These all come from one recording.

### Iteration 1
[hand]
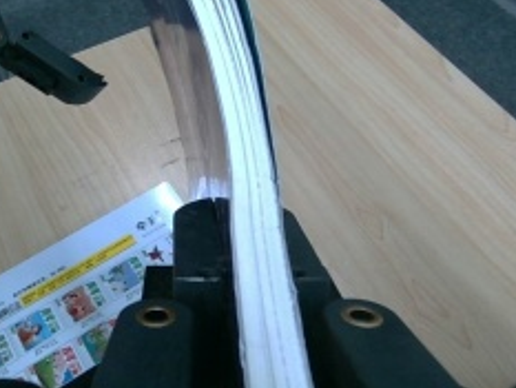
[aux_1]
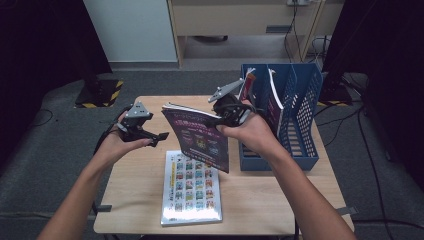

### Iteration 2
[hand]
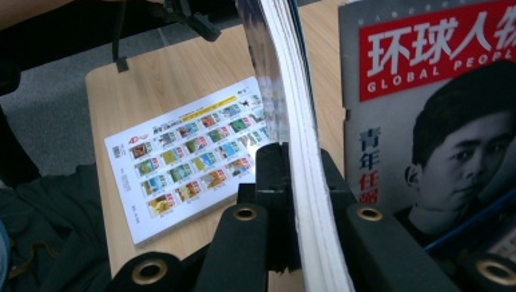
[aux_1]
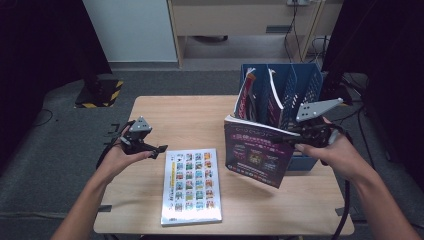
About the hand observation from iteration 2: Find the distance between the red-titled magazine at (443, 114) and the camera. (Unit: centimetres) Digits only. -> 21.9
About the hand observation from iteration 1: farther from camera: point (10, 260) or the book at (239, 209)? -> point (10, 260)
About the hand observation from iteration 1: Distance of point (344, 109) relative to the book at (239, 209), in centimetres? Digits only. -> 41.1
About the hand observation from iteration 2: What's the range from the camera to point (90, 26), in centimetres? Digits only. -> 142.2
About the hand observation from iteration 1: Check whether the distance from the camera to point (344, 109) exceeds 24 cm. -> yes
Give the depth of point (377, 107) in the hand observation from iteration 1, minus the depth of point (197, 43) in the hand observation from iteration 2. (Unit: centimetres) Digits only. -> -13.3
